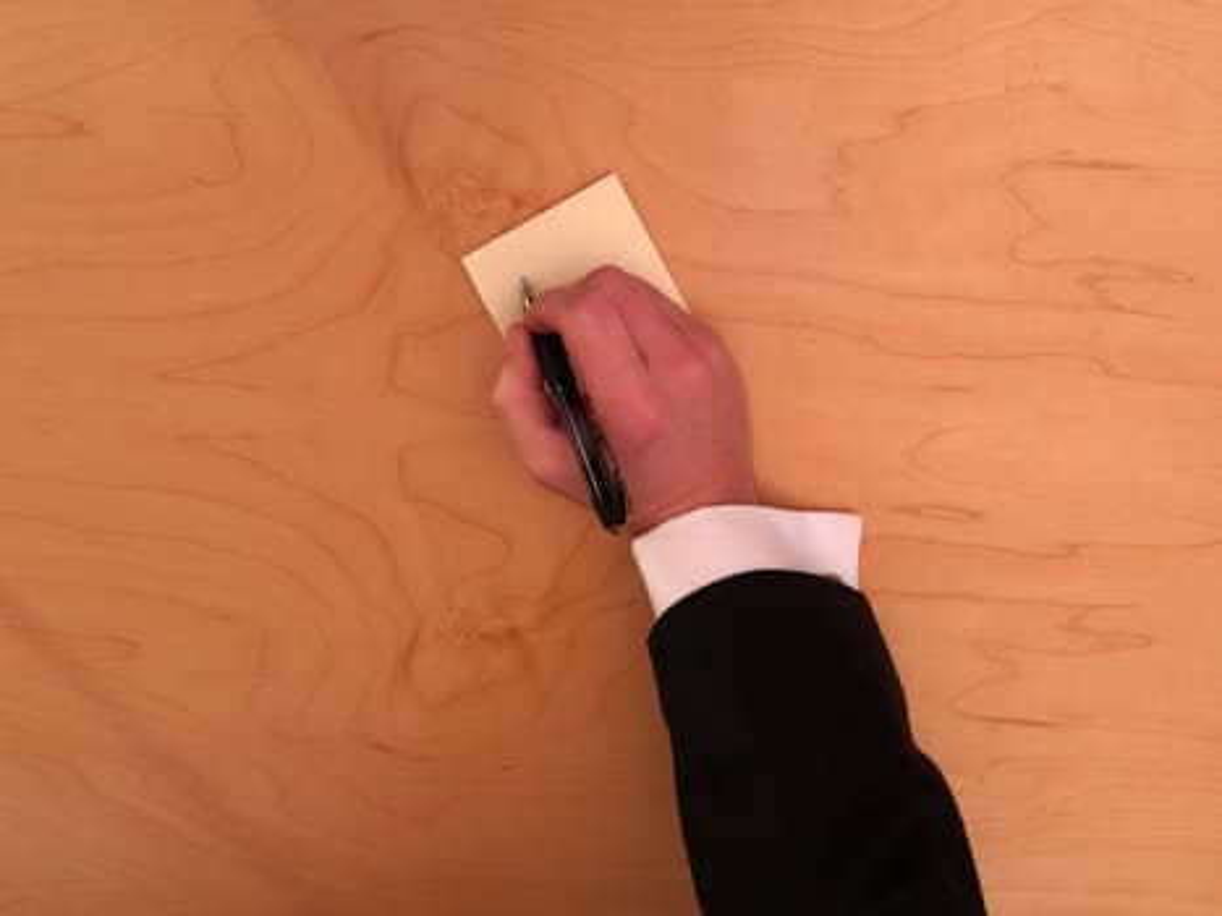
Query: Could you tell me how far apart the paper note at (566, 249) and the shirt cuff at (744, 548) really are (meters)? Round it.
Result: 0.15
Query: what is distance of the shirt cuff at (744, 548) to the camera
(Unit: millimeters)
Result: 633
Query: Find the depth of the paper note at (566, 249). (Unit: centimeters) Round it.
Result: 64
